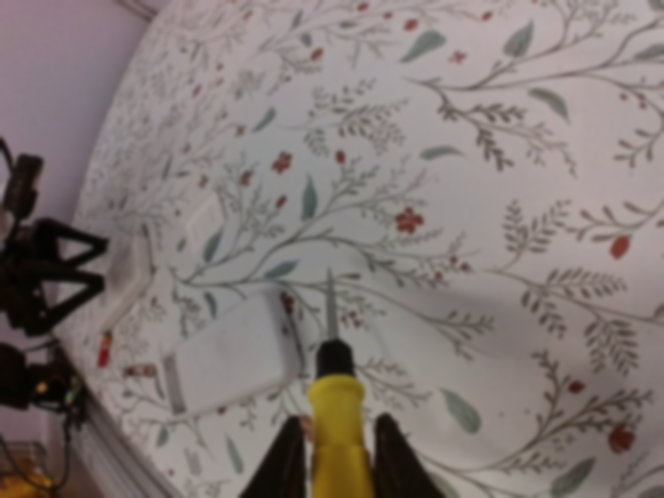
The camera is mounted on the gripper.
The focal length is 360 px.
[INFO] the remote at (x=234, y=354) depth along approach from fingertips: 0.089 meters
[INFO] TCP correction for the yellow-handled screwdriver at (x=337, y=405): left: 0.000 meters, up: 0.008 meters
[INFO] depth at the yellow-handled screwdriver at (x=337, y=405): 0.092 meters
